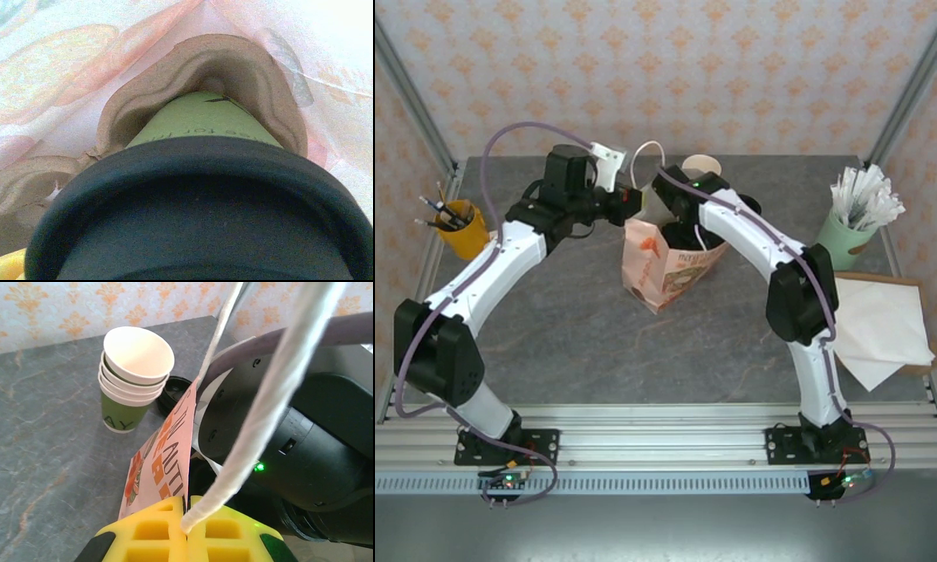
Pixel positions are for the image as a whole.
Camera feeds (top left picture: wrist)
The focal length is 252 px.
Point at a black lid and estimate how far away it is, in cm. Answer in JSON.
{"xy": [205, 212], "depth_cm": 5.0}
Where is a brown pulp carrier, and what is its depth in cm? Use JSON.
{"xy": [212, 61], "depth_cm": 13.1}
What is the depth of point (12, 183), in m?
0.14
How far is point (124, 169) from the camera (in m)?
0.06
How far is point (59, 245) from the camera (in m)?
0.06
